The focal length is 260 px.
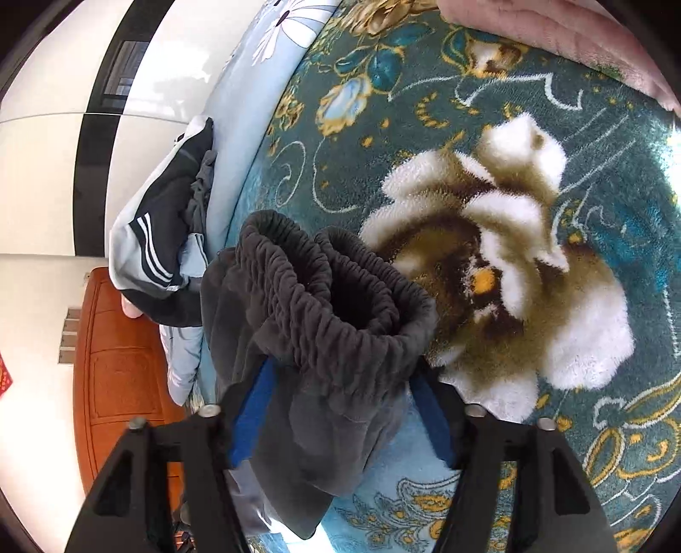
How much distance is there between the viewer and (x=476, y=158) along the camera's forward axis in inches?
4.25

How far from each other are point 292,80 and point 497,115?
318 mm

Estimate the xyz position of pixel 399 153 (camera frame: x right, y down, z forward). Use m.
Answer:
(0.039, -0.090, 0.148)

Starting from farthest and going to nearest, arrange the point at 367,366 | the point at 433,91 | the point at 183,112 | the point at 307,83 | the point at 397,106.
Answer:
the point at 183,112 → the point at 307,83 → the point at 397,106 → the point at 433,91 → the point at 367,366

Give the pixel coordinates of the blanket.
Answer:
(596, 178)

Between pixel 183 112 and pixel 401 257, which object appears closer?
pixel 401 257

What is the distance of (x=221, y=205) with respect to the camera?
388 millimetres

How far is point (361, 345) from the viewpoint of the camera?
0.302ft

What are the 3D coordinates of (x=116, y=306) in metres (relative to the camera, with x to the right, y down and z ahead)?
(-1.257, 0.081, 1.080)

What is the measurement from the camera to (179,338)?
1.920ft

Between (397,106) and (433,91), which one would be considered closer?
(433,91)

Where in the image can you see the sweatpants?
(336, 297)

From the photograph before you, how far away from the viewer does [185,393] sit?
744mm

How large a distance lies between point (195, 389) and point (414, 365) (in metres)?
0.865

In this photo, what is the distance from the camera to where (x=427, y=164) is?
132 mm

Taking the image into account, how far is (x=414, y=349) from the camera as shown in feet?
0.321

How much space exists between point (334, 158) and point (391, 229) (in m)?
0.096

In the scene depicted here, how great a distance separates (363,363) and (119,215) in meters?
0.513

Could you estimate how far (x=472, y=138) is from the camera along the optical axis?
108 millimetres
